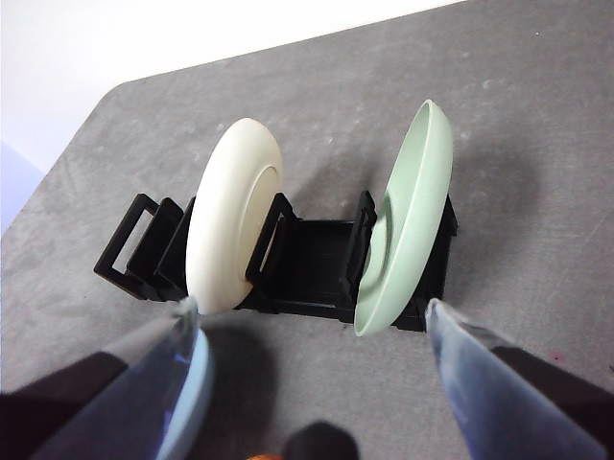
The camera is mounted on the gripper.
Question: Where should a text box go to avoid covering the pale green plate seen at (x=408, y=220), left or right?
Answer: Left.

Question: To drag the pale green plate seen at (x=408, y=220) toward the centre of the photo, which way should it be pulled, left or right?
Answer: Left.

